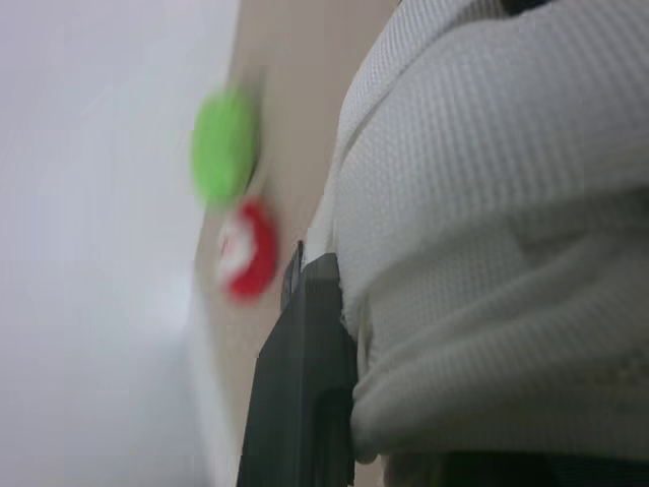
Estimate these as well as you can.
What's the camera's distance to pixel column 572, row 141? Answer in cm. Roughly is fine. 6 cm from the camera.
Pixel column 424, row 377 — depth? Answer in cm. Roughly is fine. I'd estimate 6 cm.
From this vantage point, how far off is pixel column 621, row 417? Answer in cm. Roughly is fine. I'd estimate 6 cm.
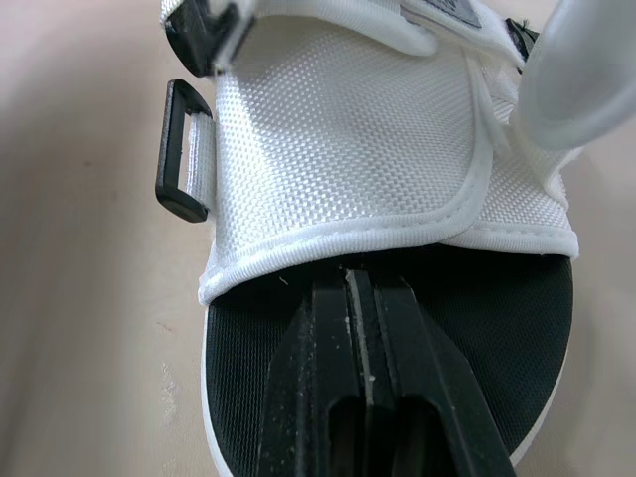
What's the camera's distance to the black footbed at column 496, row 317? Answer in cm. Roughly is fine. 11 cm from the camera.
Pixel column 606, row 82 — depth? Answer in cm. Roughly is fine. I'd estimate 8 cm.
From this vantage point, how far off is pixel column 565, row 386? Answer in cm. Roughly is fine. I'd estimate 10 cm.
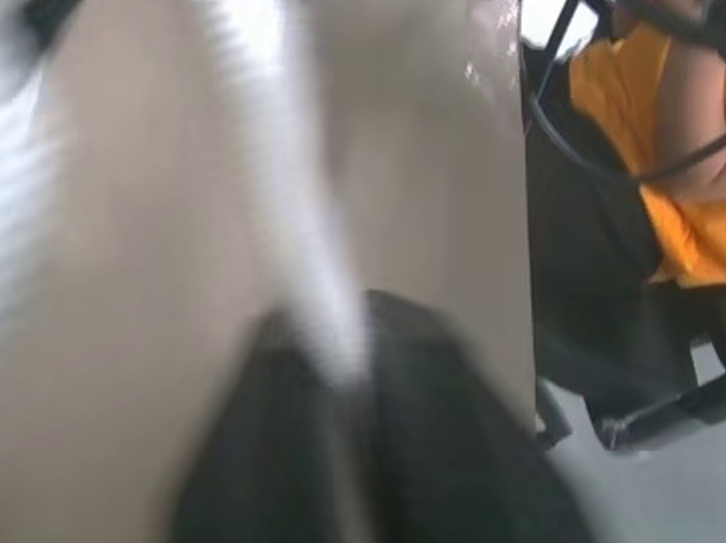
What's the camera's distance to pixel column 670, row 303? Answer in cm. Roughly is fine. 102 cm from the camera.
Pixel column 339, row 357 — depth? Answer in cm. Roughly is fine. I'd estimate 7 cm.
From this vantage point, how far off is pixel column 646, row 97? Answer in cm. Roughly is fine. I'd estimate 93 cm.
